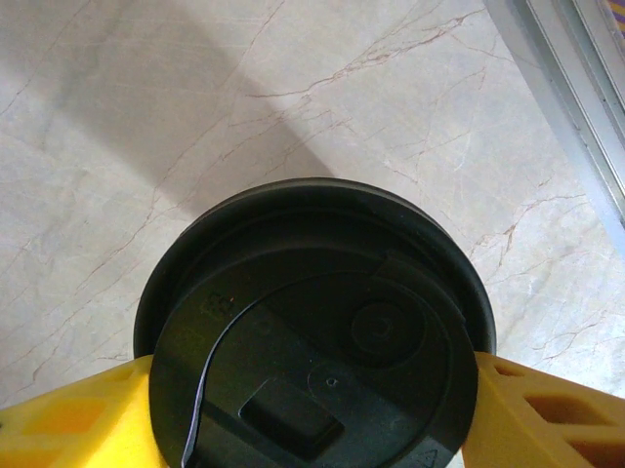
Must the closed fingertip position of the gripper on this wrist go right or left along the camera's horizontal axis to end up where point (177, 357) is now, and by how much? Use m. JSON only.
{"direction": "left", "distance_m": 0.028}

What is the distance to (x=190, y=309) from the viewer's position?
0.247ft

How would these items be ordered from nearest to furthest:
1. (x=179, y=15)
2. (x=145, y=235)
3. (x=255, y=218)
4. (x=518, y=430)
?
1. (x=518, y=430)
2. (x=255, y=218)
3. (x=179, y=15)
4. (x=145, y=235)

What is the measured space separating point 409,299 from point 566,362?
20.3 cm

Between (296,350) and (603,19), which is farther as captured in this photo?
(603,19)

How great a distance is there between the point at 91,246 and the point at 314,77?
0.144 metres

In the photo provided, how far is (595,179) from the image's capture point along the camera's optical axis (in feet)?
0.691

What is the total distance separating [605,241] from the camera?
0.201m

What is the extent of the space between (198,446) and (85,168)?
0.162 meters

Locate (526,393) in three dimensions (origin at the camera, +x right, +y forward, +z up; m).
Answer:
(0.041, 0.071, -0.029)

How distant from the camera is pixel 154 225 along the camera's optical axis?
0.652 ft

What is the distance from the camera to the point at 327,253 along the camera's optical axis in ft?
0.240

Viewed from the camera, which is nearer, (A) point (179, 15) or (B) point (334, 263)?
(B) point (334, 263)

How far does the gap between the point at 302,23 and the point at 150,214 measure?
11.9cm

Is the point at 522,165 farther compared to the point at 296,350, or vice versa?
the point at 522,165

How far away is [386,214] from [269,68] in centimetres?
12.6

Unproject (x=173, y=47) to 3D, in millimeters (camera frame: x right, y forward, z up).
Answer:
(-63, 177, 88)

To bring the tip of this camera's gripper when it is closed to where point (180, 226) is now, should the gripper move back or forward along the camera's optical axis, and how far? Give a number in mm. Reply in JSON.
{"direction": "forward", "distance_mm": 106}

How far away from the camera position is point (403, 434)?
82 mm

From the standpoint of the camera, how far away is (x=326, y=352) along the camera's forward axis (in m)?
0.077

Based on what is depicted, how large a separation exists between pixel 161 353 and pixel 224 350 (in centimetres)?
1.3

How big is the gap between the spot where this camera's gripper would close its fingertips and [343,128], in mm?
129

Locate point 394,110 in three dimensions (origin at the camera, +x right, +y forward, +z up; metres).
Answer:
(0.042, 0.184, 0.060)

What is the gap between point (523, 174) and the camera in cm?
19.2

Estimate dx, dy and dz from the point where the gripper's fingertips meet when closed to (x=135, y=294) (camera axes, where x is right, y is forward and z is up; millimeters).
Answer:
(-96, 116, 2)

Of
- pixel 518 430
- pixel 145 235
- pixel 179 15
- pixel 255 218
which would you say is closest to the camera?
pixel 518 430

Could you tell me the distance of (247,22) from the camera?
0.175 metres
